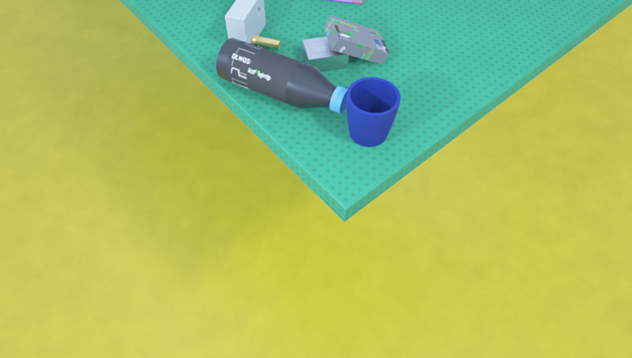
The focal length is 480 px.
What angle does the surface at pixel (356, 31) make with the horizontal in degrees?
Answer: 27
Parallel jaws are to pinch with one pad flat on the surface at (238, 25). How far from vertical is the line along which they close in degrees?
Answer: 90
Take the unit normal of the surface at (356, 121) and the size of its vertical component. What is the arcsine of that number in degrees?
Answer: 5
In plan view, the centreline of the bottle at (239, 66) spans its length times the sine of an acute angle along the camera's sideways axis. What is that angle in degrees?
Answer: 64
